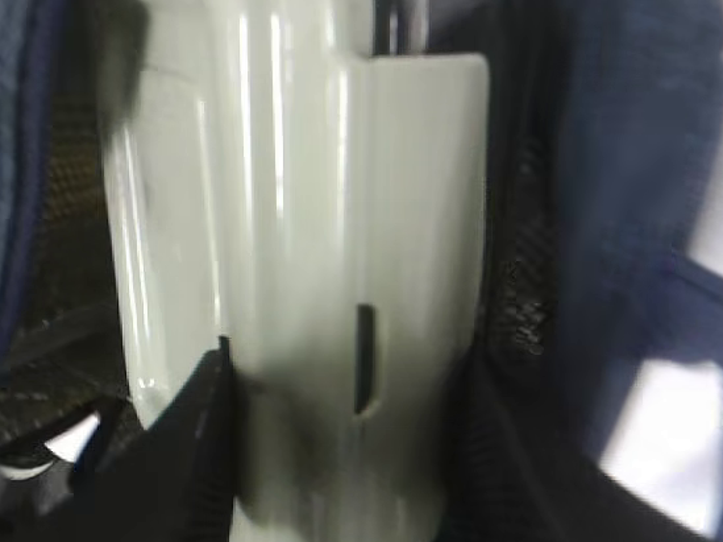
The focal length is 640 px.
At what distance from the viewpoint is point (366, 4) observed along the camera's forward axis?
0.08m

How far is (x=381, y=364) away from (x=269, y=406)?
20 millimetres

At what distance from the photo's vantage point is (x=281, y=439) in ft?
0.34

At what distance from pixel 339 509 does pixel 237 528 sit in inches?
0.82

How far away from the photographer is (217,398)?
9.6 cm

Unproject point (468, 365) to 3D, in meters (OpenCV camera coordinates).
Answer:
(0.017, 0.015, 0.106)

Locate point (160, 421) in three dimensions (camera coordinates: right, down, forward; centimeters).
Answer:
(-2.8, 2.1, 9.0)

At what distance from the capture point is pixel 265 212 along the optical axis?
0.10 metres

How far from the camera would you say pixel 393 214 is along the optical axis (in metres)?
0.09

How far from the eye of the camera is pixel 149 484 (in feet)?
0.25

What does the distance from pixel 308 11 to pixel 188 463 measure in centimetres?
6.0

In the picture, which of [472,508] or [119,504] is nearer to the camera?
[119,504]

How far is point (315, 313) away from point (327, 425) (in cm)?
1.9

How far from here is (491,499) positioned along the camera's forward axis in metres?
0.09

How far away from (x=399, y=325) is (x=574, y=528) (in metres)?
0.04

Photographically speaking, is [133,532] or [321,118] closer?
[133,532]

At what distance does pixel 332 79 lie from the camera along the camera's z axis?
8.5 centimetres

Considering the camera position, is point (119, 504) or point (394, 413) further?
point (394, 413)

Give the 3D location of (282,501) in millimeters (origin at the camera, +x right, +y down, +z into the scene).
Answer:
(-13, 38, 108)

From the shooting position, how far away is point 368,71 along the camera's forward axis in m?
0.08

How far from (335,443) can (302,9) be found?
64 millimetres
